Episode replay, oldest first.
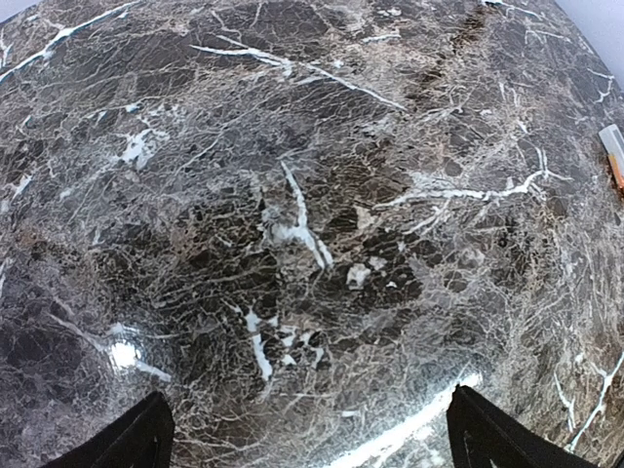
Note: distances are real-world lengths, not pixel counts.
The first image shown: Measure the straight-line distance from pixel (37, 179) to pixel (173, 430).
around 19.0 centimeters
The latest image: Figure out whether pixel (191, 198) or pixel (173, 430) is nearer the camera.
pixel (173, 430)
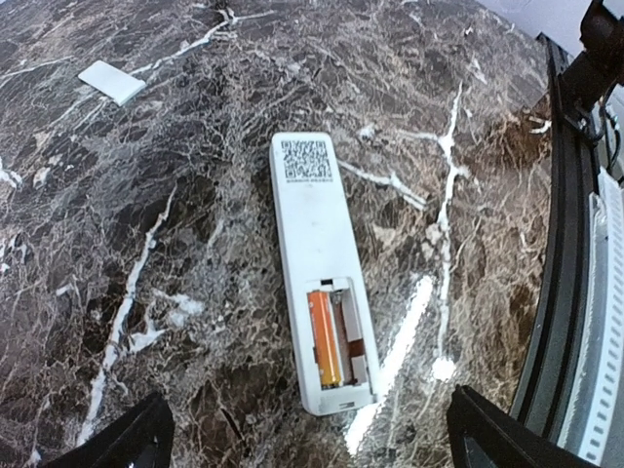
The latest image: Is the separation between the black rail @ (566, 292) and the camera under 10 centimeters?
no
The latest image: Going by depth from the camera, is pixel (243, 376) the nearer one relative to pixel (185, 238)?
yes
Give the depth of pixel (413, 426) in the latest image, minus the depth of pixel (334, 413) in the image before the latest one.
-2.3 centimeters
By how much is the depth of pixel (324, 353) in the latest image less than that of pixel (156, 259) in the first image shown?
3.7 centimeters
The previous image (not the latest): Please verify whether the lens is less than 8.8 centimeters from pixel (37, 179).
no
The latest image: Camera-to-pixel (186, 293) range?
around 16.0 centimeters
